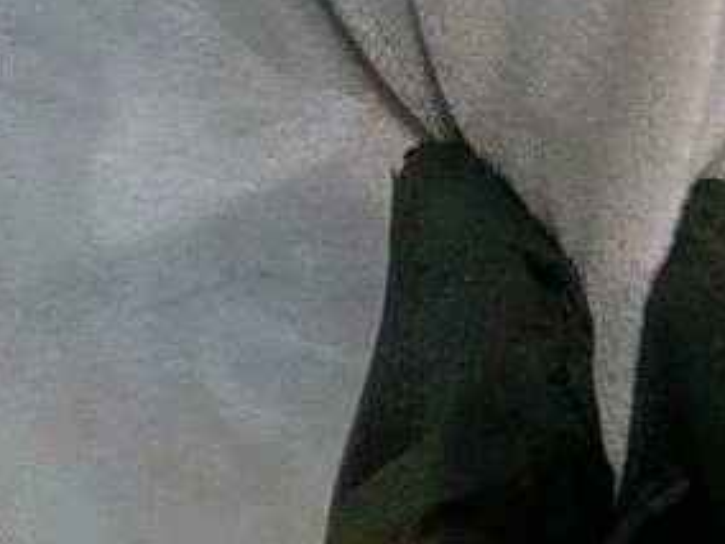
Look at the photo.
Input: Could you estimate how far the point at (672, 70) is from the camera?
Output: 7.4 cm
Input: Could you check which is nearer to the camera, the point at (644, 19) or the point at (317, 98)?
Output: The point at (644, 19)
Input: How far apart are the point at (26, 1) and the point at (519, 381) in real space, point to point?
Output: 7.6 cm
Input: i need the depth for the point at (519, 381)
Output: 6.4 cm
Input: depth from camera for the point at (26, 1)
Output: 11.3 cm
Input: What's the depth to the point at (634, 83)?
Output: 7.5 cm
